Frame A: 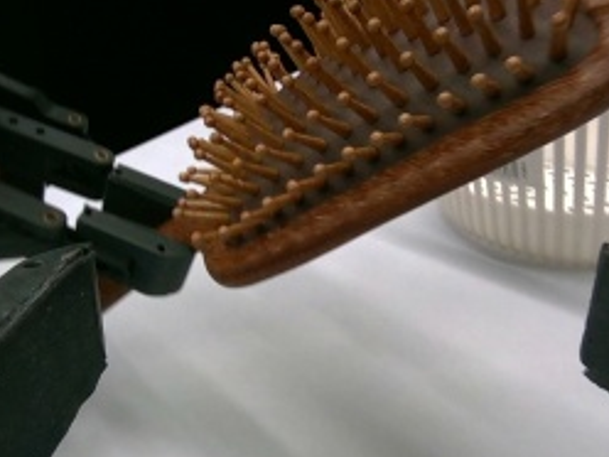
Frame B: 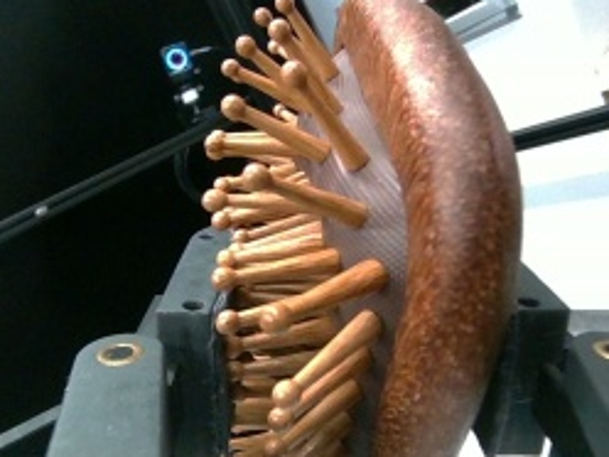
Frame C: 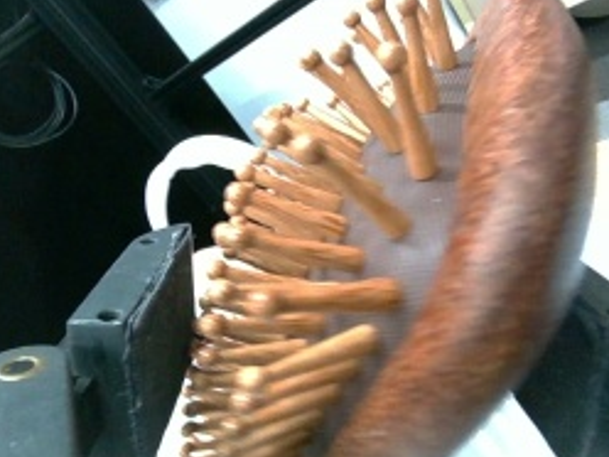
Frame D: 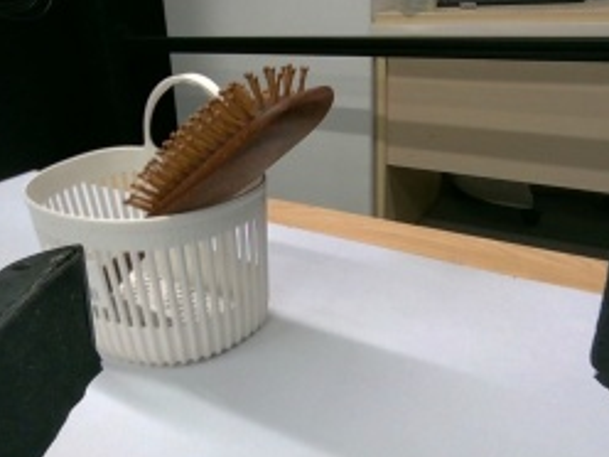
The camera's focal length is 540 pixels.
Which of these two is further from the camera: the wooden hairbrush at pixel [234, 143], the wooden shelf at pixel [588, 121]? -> the wooden shelf
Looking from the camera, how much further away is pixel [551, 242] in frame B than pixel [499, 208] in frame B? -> around 1.407 m
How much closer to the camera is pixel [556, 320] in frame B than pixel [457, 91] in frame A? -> 0.037 m
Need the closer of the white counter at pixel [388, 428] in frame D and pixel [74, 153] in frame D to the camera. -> the white counter at pixel [388, 428] in frame D
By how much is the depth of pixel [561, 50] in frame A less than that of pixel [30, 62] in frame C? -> 1.217 m
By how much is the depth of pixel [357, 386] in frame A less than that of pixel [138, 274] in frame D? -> 0.069 m
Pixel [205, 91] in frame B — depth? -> around 1.472 m
